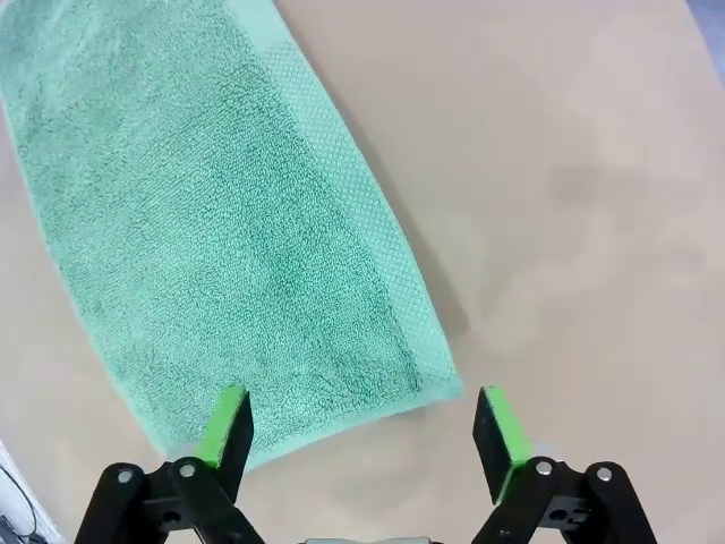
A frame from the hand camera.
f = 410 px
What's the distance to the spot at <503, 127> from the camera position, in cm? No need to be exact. 16
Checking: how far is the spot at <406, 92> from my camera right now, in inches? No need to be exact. 6
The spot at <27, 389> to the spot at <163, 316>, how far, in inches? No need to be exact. 6
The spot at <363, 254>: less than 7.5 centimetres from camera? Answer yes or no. No.
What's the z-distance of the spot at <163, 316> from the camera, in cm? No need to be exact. 19
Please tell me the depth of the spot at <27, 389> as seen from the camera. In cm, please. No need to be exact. 22
